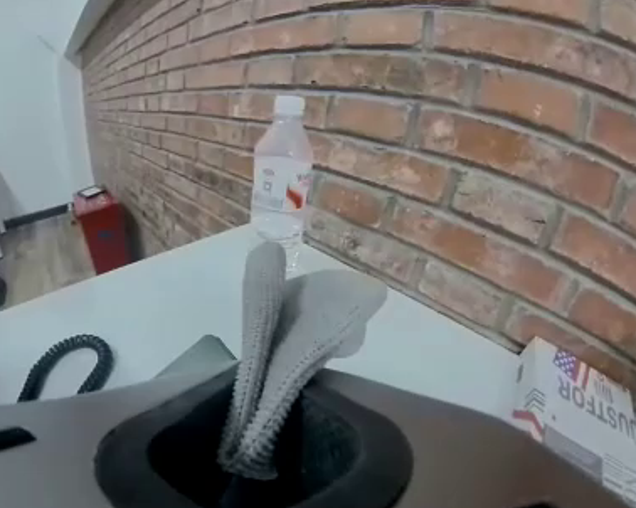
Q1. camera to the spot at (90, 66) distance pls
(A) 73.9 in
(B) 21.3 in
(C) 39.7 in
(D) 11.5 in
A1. (C)

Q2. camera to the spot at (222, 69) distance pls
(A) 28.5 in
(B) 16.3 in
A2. (B)

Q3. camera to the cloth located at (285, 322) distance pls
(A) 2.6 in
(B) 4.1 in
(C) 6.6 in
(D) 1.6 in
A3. (B)

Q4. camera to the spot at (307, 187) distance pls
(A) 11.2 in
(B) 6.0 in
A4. (A)

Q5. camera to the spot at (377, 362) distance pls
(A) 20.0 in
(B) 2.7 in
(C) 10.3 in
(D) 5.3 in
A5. (C)

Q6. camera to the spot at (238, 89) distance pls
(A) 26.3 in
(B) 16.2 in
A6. (B)

